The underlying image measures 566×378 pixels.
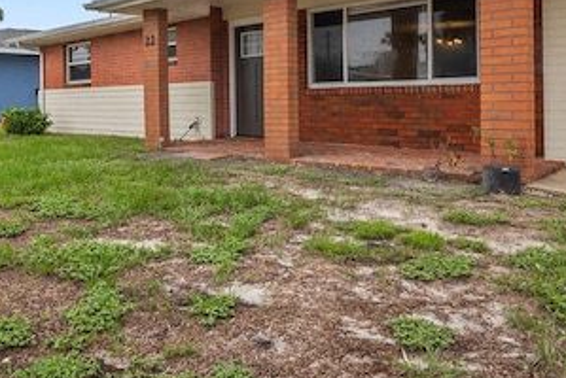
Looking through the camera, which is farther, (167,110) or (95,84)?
(95,84)

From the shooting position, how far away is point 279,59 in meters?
7.23

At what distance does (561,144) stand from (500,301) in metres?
4.76

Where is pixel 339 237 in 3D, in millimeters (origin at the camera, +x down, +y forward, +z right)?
(313, 3818, 387)

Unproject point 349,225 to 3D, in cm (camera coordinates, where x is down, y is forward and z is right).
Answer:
(25, 405, 48)

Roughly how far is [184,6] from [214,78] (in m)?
1.66

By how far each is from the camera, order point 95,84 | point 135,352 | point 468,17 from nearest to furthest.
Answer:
point 135,352 < point 468,17 < point 95,84

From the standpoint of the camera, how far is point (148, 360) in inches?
88.6

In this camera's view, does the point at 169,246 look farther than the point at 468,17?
No

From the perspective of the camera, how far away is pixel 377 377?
7.07 feet

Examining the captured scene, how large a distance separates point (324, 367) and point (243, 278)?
0.98 m

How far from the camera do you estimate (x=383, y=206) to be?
4.69 meters

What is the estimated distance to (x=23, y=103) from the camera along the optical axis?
1995 cm

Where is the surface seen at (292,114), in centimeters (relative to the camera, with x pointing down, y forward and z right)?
(-106, 735, 13)

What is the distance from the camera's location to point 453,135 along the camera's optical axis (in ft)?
24.8

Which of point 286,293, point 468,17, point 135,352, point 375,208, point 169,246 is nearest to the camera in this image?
point 135,352

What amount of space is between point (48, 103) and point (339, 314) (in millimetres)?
13616

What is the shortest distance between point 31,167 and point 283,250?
455 centimetres

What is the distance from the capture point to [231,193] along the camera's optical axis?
198 inches

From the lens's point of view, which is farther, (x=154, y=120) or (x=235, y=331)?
(x=154, y=120)

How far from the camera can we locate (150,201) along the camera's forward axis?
15.6 feet

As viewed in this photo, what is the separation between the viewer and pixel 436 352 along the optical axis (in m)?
2.32

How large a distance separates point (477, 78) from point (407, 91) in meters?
1.04
